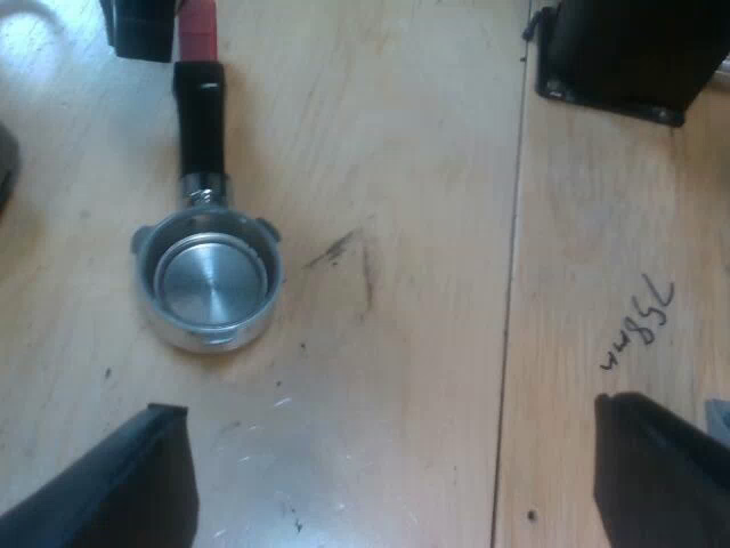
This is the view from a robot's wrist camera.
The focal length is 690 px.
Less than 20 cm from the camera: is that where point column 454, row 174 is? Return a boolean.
False
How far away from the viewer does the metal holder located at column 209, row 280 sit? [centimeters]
About 30.5 cm.
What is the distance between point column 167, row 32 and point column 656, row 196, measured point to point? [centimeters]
They're about 27.7 cm apart.
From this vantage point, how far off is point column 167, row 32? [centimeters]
I'd estimate 29.1 cm.
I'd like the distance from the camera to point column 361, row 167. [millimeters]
I'd estimate 379 mm.
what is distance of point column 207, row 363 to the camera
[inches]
The depth is 12.3 in.
